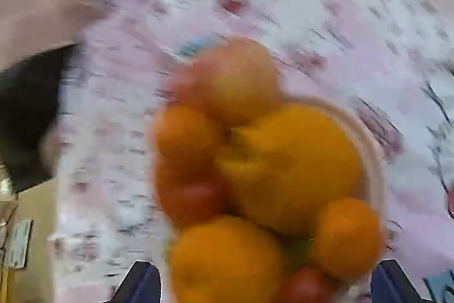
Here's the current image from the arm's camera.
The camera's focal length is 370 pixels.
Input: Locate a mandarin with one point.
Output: 347,231
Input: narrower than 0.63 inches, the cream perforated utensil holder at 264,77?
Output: Cream perforated utensil holder not found
